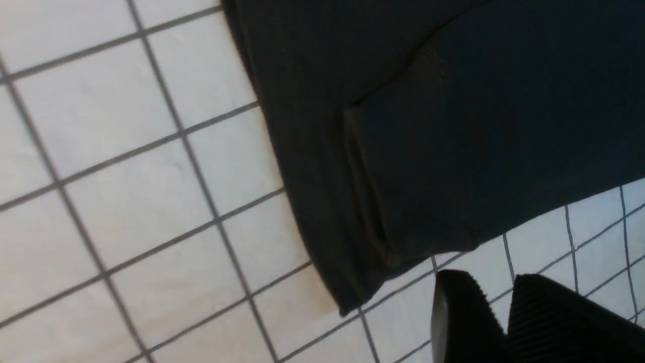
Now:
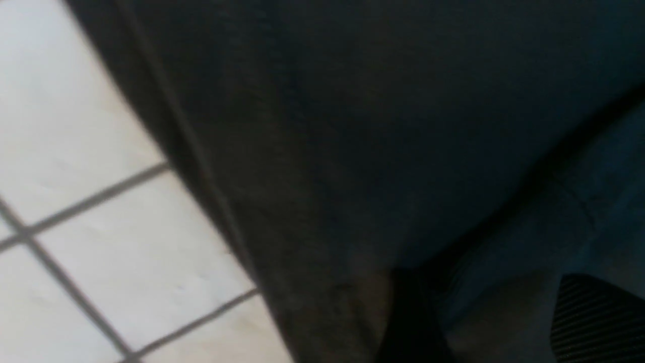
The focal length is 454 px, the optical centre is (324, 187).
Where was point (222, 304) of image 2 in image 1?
[228, 110]
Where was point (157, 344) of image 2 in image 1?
[190, 128]
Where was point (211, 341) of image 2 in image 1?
[220, 134]
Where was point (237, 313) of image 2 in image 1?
[236, 118]
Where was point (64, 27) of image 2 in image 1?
out of view
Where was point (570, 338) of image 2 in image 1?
on the gripper
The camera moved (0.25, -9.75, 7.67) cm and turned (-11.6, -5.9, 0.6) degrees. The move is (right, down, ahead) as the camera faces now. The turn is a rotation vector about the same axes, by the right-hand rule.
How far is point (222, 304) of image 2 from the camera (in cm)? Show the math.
Match in image 1: (228, 110)
Lens distortion: small
Without the rotation = (228, 110) rotated by (11.6, 5.9, -0.6) degrees = (271, 14)
Disparity in y = 14 − 304 = -290 px
Pixels from centre = 14 − 187 = -173 px
Depth = (focal length × move down − pixels from centre × move ahead) / disparity = (454 × (-9.75) − (-173) × 7.67) / (-290) = (-4426.5 − (-1326.91)) / (-290) = -3099.59 / (-290) = 10.7 cm
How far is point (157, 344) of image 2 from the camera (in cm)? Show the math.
Match in image 1: (190, 128)
Lens distortion: small
Without the rotation = (190, 128) rotated by (11.6, 5.9, -0.6) degrees = (233, 35)
Disparity in y = 35 − 344 = -309 px
Pixels from centre = 35 − 187 = -152 px
Depth = (focal length × move down − pixels from centre × move ahead) / disparity = (454 × (-9.75) − (-152) × 7.67) / (-309) = (-4426.5 − (-1165.84)) / (-309) = -3260.66 / (-309) = 10.6 cm
